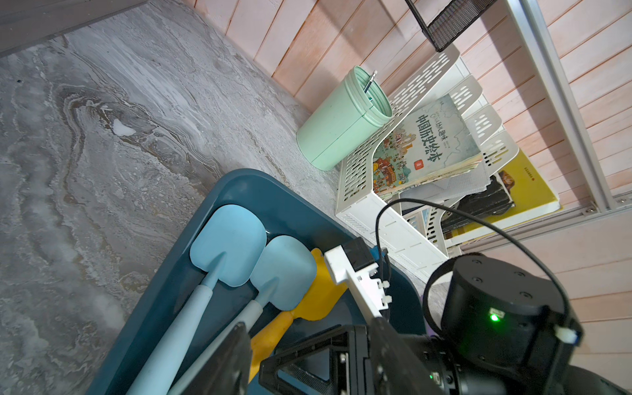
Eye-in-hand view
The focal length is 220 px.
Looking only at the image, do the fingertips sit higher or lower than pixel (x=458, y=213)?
lower
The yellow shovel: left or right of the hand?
right
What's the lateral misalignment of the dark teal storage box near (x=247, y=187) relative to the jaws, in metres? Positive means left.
0.072
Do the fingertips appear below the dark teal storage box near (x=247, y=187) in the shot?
yes
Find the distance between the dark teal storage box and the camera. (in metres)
0.252
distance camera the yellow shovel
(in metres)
0.267
